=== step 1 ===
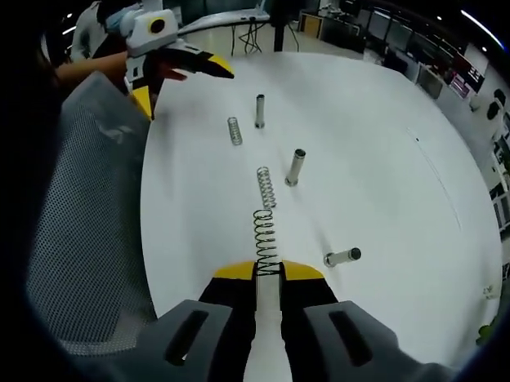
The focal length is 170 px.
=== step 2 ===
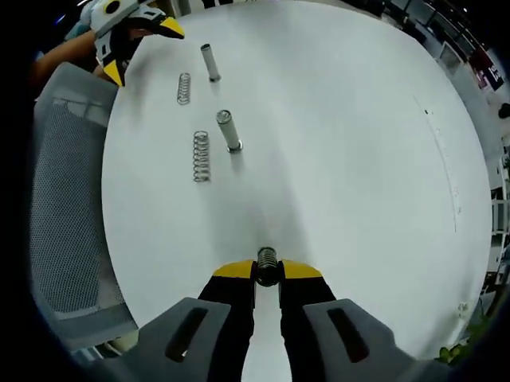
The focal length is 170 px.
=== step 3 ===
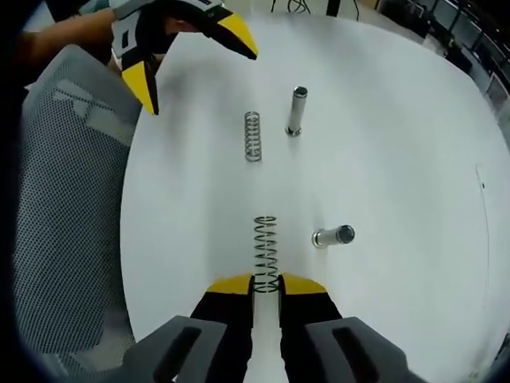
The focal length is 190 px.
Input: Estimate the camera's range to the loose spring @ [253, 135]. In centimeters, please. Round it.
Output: 19
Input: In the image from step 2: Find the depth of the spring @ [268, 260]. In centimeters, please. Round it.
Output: 12
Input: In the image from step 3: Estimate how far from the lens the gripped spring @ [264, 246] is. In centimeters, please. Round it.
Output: 16
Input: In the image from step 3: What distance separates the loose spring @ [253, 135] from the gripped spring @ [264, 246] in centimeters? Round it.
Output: 11
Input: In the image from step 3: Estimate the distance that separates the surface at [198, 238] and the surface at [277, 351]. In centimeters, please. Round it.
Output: 13
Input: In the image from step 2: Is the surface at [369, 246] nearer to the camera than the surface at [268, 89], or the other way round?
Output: surface at [369, 246]
